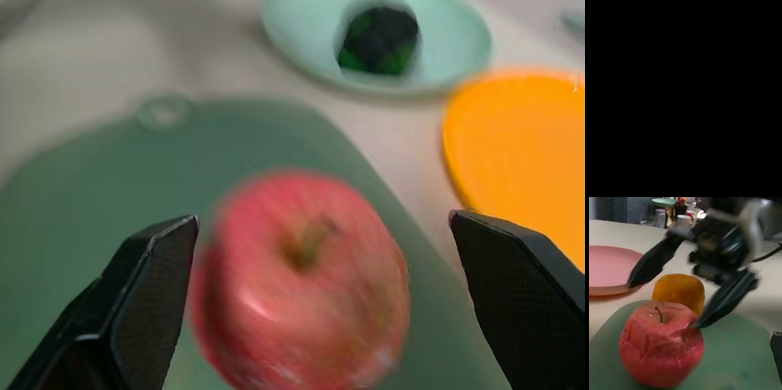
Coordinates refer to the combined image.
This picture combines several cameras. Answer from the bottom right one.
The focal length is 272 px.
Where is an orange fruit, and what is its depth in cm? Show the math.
Pixel: (678, 292)
Edges: (656, 282), (703, 299)
Apparent size = √((703 − 656)² + (299 − 282)²) = 50 px
Physical size ≈ 6.0 cm
Depth = focal length × physical size ÷ apparent size = 272 × 6.0 ÷ 50 = 32.6 cm
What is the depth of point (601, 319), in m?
0.350
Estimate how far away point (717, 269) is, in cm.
26.4
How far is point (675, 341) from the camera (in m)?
0.217
